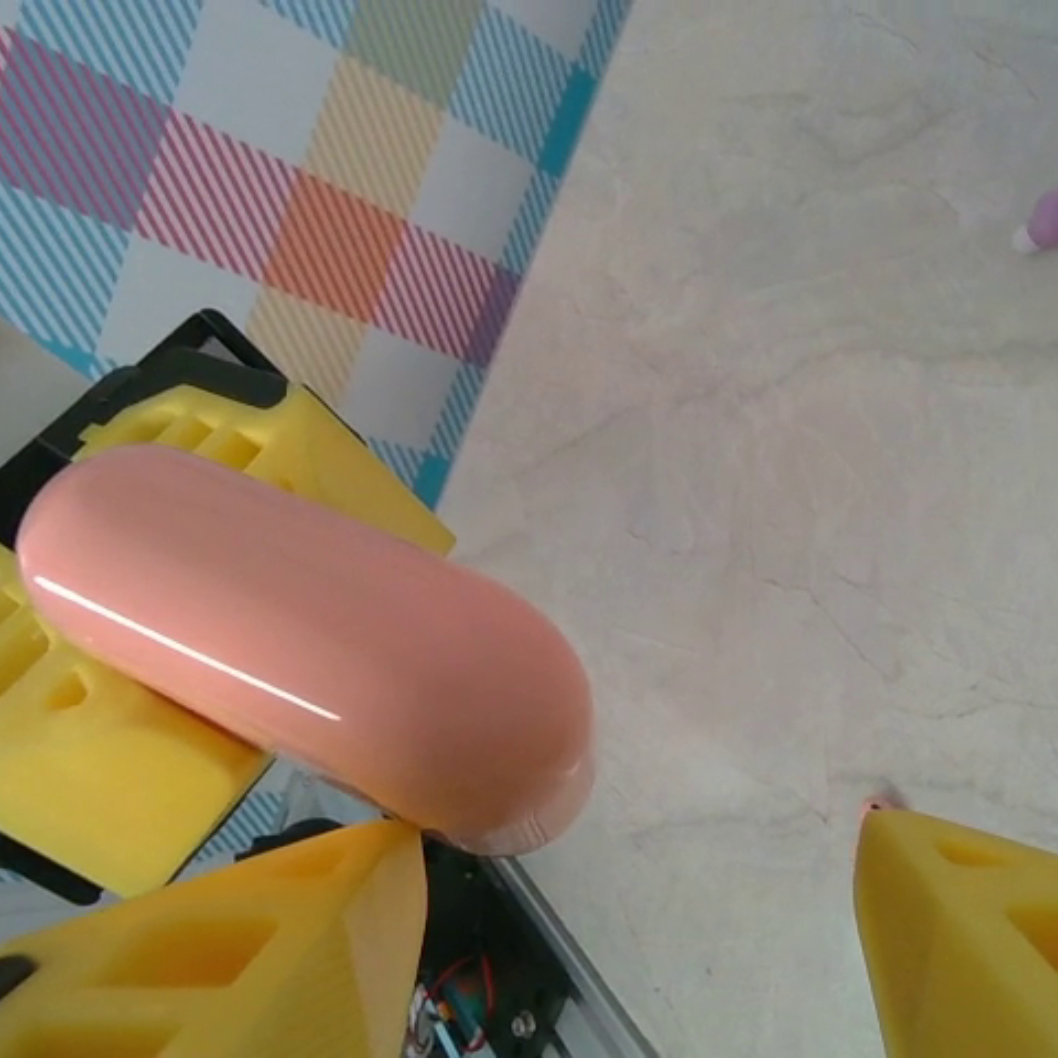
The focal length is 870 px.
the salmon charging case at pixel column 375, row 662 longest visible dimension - 5.7 centimetres
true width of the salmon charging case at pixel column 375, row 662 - 2.3 centimetres
